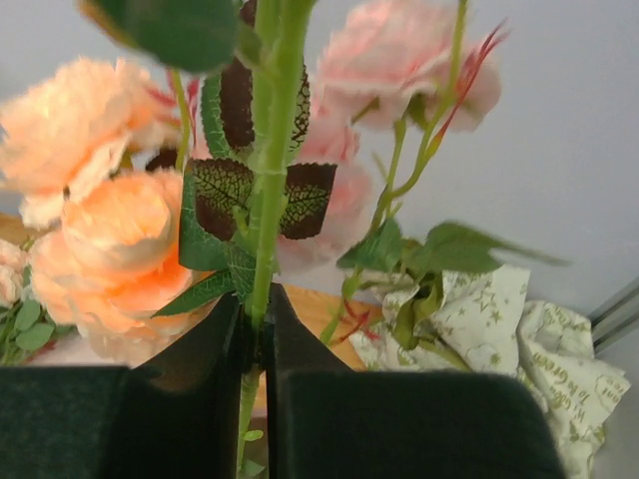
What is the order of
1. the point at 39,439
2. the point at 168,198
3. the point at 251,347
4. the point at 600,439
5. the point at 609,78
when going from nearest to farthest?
the point at 39,439
the point at 251,347
the point at 168,198
the point at 609,78
the point at 600,439

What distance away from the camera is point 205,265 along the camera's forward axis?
13.2 centimetres

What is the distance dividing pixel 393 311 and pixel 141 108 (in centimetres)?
45.0

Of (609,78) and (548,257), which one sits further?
(548,257)

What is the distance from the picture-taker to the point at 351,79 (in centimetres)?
16.1

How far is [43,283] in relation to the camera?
13.0 cm

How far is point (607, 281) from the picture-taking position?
55.2cm

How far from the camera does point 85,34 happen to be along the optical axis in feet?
1.38

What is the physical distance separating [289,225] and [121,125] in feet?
0.27

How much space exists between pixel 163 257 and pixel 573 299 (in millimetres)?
591

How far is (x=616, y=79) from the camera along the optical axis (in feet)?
1.26

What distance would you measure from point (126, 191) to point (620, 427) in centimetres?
62.1

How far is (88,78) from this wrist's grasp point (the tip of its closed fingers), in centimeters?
10.0

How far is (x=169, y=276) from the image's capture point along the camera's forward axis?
0.13m

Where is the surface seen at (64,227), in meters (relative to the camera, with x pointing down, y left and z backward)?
(-0.004, 0.083, -0.131)

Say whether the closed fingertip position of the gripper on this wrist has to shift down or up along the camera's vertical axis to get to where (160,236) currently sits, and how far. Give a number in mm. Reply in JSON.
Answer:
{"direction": "up", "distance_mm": 20}

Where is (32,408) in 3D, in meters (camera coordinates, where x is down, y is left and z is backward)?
(0.013, 0.021, -0.030)

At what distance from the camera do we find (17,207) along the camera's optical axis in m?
0.64

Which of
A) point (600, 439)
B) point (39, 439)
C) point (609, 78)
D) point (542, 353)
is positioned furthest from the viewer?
point (600, 439)

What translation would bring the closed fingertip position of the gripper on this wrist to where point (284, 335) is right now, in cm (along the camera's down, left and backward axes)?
(0.3, -1.3, 5.3)

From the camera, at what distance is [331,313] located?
0.64 m

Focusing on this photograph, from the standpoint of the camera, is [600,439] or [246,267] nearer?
[246,267]

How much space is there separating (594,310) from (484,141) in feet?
1.01

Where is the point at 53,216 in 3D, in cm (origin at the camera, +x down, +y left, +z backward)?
(-0.8, 9.4, -14.2)

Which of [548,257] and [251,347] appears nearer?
[251,347]

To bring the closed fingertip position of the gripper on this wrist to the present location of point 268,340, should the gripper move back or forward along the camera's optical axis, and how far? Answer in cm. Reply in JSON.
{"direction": "back", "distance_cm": 5.3}

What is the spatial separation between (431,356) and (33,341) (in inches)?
19.01
